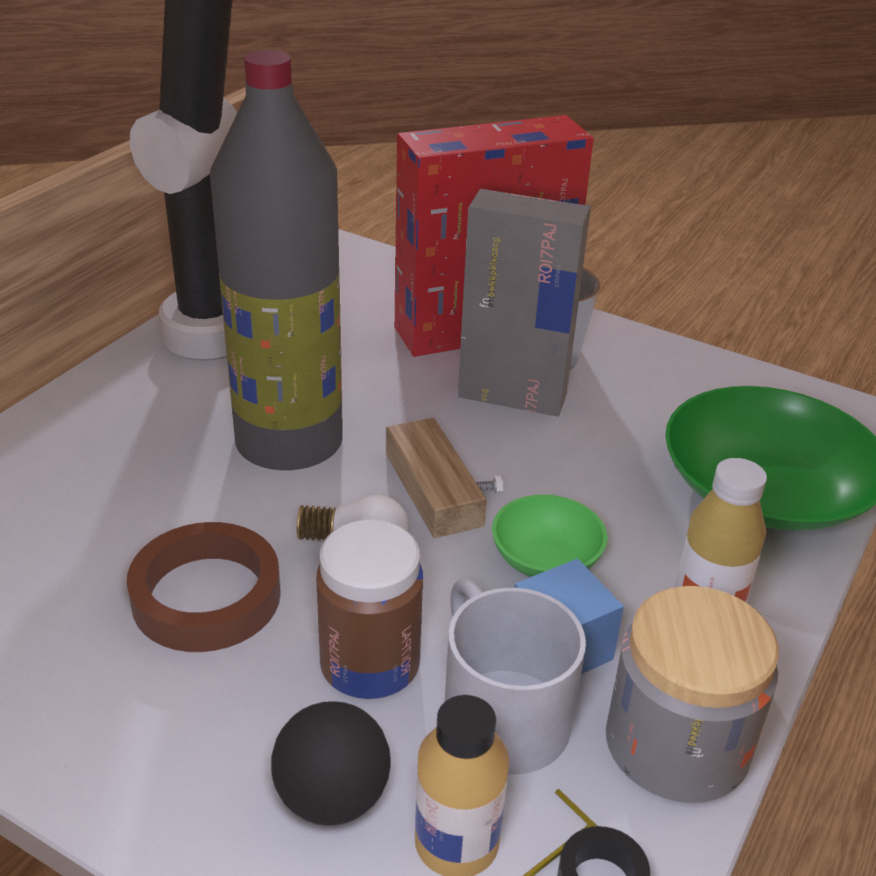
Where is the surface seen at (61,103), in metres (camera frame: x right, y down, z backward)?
(-0.984, -0.874, -2.913)

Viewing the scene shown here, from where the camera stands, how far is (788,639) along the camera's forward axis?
755mm

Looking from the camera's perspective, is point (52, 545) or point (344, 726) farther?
point (52, 545)

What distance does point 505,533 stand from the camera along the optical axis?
811mm

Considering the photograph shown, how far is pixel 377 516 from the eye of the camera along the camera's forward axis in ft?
2.54

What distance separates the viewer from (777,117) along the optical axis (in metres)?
3.43

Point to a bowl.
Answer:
[789, 447]

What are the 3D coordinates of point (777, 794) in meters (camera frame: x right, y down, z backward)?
(0.451, 0.473, -1.480)

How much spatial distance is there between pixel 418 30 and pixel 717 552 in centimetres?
261.7

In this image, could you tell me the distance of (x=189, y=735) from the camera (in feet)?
2.21

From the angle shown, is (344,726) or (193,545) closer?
(344,726)

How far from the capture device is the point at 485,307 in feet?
2.98

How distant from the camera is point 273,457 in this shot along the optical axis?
873 millimetres

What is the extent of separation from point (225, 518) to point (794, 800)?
3.257ft

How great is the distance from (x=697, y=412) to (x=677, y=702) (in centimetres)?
36.3

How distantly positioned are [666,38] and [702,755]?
2.94 m

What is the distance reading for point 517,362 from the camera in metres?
0.93

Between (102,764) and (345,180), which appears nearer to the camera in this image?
(102,764)
